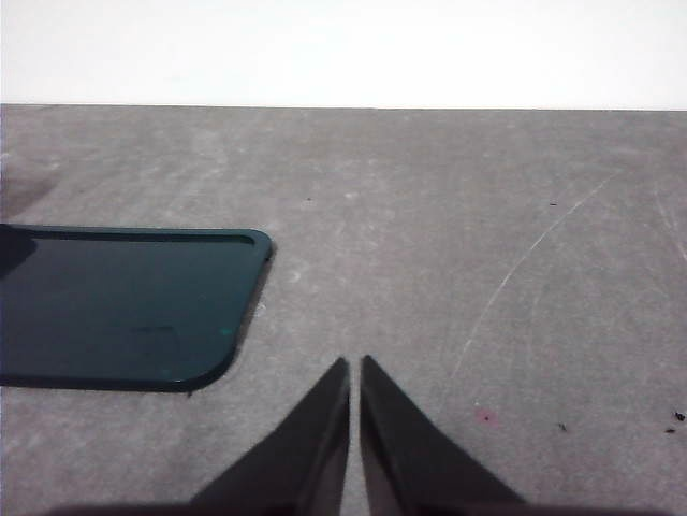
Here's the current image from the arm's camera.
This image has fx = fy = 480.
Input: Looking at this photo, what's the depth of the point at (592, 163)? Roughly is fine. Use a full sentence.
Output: From the lens, the point at (592, 163) is about 51cm away.
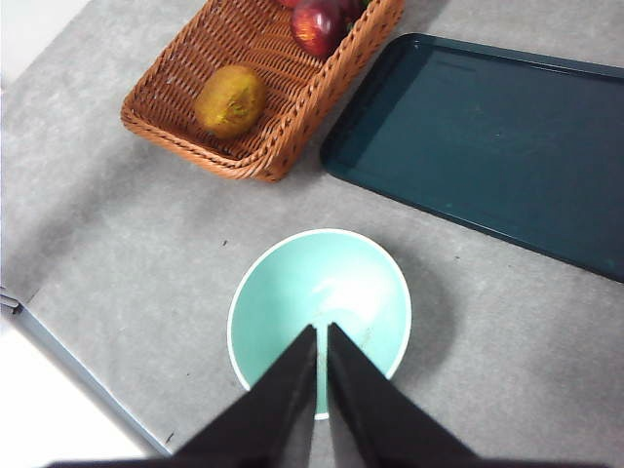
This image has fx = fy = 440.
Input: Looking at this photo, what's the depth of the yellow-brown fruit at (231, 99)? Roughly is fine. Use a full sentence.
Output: From the lens, the yellow-brown fruit at (231, 99) is about 39cm away.
